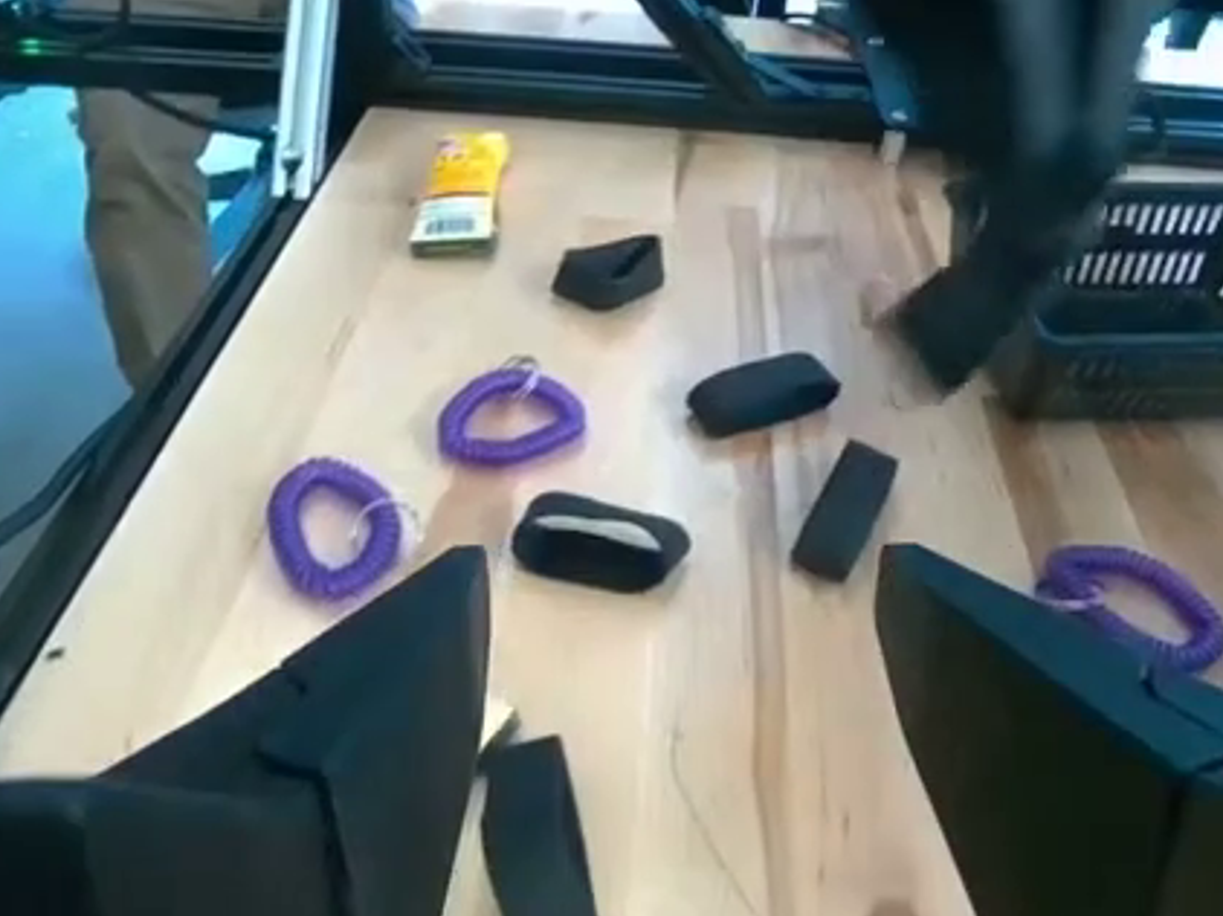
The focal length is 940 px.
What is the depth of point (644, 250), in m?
0.428
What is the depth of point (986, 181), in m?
0.188
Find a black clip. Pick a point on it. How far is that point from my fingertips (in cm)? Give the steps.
Where the fingertips would meet: at (703, 575), depth: about 10.9 cm
Black clip: at (601, 546), depth: about 30.7 cm
Ahead = object depth - fingertip depth = 30.7 - 10.9 = 19.8 cm
Right of the fingertips: about -1.4 cm
Down from the fingertips: about 2.4 cm
Straight-line distance = sqrt(ahead^2 + right^2 + down^2) = sqrt(19.8^2 + (-1.4)^2 + 2.4^2) = 20.0 cm
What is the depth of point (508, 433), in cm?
35.9
